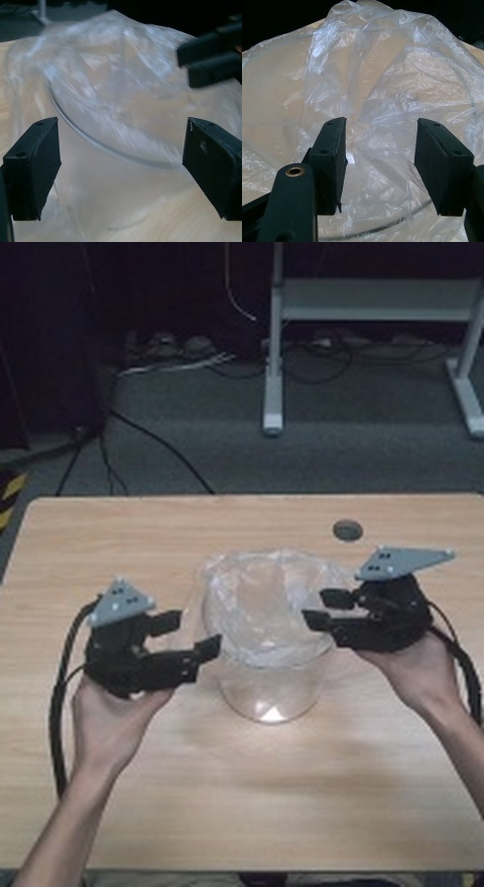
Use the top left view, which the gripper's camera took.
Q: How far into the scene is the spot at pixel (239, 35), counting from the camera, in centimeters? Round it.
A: 21 centimeters
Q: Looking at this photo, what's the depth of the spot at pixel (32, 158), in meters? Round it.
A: 0.07 meters
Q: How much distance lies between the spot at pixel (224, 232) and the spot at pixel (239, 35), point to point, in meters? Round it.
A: 0.23 meters
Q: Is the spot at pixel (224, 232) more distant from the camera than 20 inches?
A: No
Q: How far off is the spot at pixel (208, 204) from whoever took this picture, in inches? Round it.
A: 12 inches
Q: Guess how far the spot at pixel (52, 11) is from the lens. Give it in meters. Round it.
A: 2.04 meters
